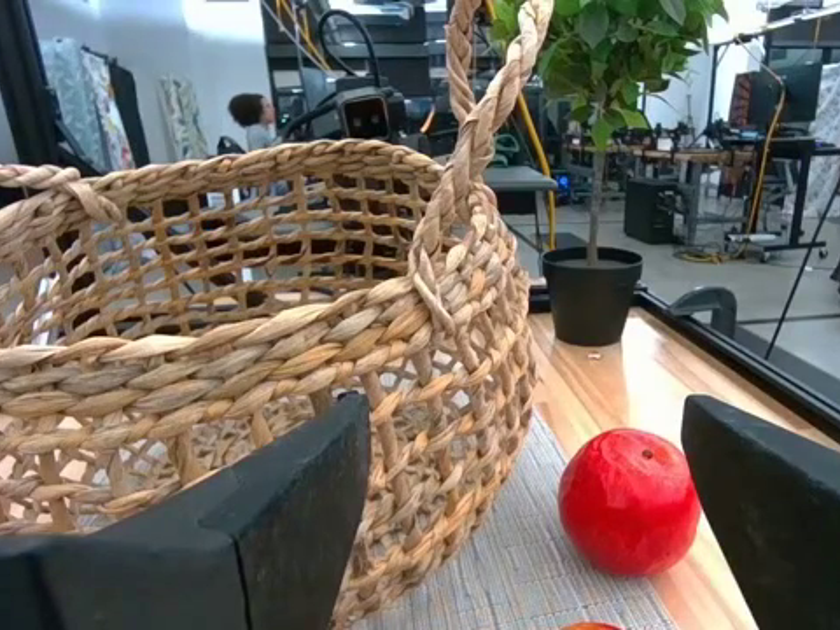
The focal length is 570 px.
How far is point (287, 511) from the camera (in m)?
0.069
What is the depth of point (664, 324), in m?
0.730
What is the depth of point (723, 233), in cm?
496.1
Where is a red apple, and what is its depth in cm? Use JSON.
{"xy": [629, 501], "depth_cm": 29.4}
